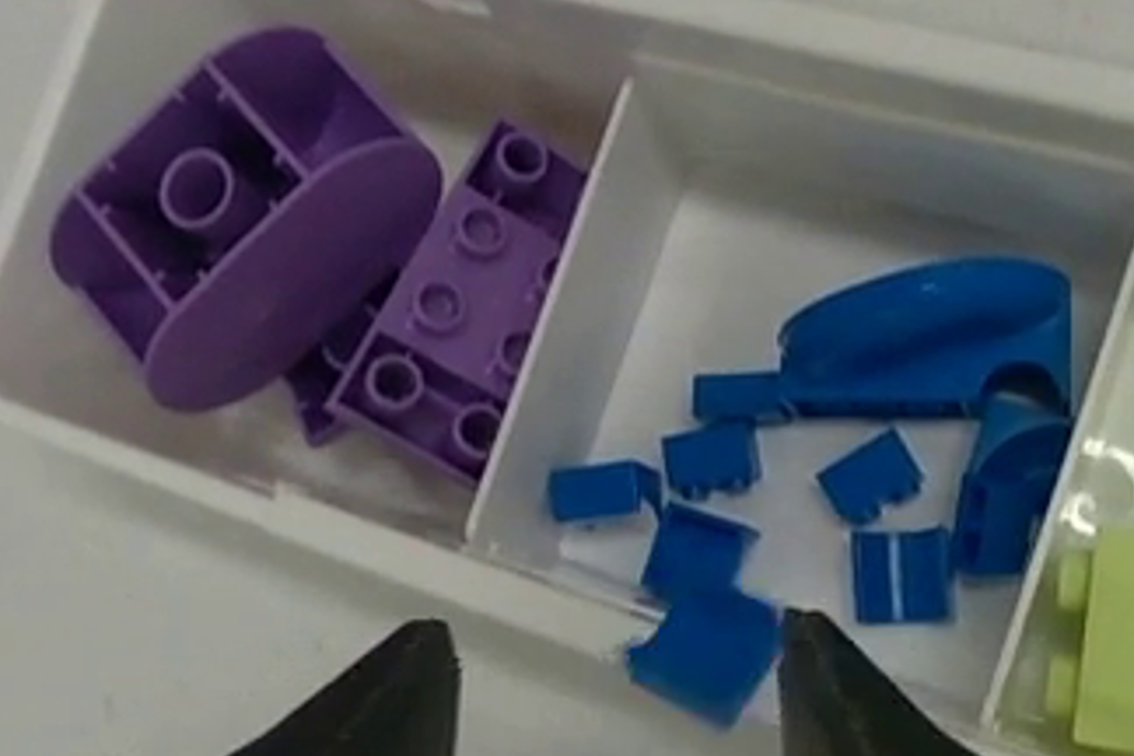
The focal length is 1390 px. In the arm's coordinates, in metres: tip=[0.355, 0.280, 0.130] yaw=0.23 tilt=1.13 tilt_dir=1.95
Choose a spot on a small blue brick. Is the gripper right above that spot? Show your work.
Small blue brick: at (708, 659)
Where the gripper would land: (714, 676)
Offset right in the image ≈ -0.001 m
Offset up in the image ≈ 0.002 m
Image right, in the arm's axes = (cos(yaw), sin(yaw)) = (cos(0.23), sin(0.23)) = (0.974, 0.228)
Image up, in the arm's axes = (-sin(yaw), cos(yaw)) = (-0.228, 0.974)
Move = offset right × image right + offset up × image up = -0.001 × (0.974, 0.228) + 0.002 × (-0.228, 0.974) = (-0.001, 0.002) m
Target = tip + move = (0.355, 0.280) + (-0.001, 0.002) = (0.354, 0.282) m
Length of the move = √((-0.001)² + 0.002²) = 0.002 m
Lined up (within 0.02 m)? 0.002 < 0.02, so yes
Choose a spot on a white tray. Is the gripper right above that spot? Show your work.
White tray: at (785, 152)
Where the gripper would land: (714, 676)
Offset right in the image ≈ 0.003 m
Offset up in the image ≈ 0.094 m
Image right, in the arm's axes = (cos(yaw), sin(yaw)) = (cos(0.23), sin(0.23)) = (0.974, 0.228)
Image up, in the arm's axes = (-sin(yaw), cos(yaw)) = (-0.228, 0.974)
Move = offset right × image right + offset up × image up = 0.003 × (0.974, 0.228) + 0.094 × (-0.228, 0.974) = (-0.019, 0.092) m
Target = tip + move = (0.355, 0.280) + (-0.019, 0.092) = (0.336, 0.372) m
Length of the move = √((-0.019)² + 0.092²) = 0.094 m
Lined up (within 0.02 m)? 0.094 ≥ 0.02, so no
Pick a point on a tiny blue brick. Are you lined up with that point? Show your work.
Tiny blue brick: at (880, 474)
Where the gripper would land: (714, 676)
Offset right in the image ≈ 0.015 m
Offset up in the image ≈ 0.039 m
Image right, in the arm's axes = (cos(yaw), sin(yaw)) = (cos(0.23), sin(0.23)) = (0.974, 0.228)
Image up, in the arm's axes = (-sin(yaw), cos(yaw)) = (-0.228, 0.974)
Move = offset right × image right + offset up × image up = 0.015 × (0.974, 0.228) + 0.039 × (-0.228, 0.974) = (0.006, 0.041) m
Target = tip + move = (0.355, 0.280) + (0.006, 0.041) = (0.361, 0.321) m
Length of the move = √(0.006² + 0.041²) = 0.041 m
Lined up (within 0.02 m)? 0.041 ≥ 0.02, so no
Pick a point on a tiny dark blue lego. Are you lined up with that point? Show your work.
Tiny dark blue lego: at (614, 491)
Where the gripper would land: (714, 676)
Offset right in the image ≈ -0.029 m
Offset up in the image ≈ 0.037 m
Image right, in the arm's axes = (cos(yaw), sin(yaw)) = (cos(0.23), sin(0.23)) = (0.974, 0.228)
Image up, in the arm's axes = (-sin(yaw), cos(yaw)) = (-0.228, 0.974)
Move = offset right × image right + offset up × image up = -0.029 × (0.974, 0.228) + 0.037 × (-0.228, 0.974) = (-0.037, 0.029) m
Target = tip + move = (0.355, 0.280) + (-0.037, 0.029) = (0.318, 0.309) m
Length of the move = √((-0.037)² + 0.029²) = 0.047 m
Lined up (within 0.02 m)? 0.047 ≥ 0.02, so no
